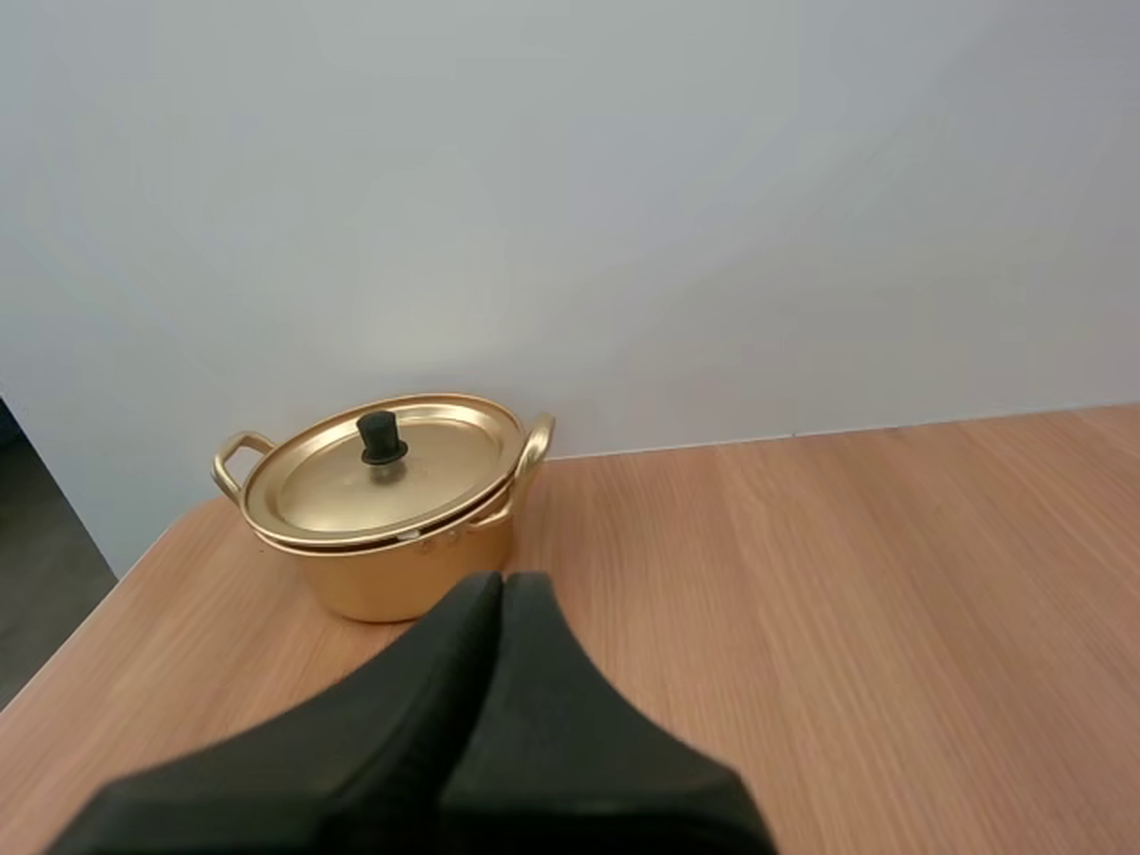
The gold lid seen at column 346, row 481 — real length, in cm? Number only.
16.4
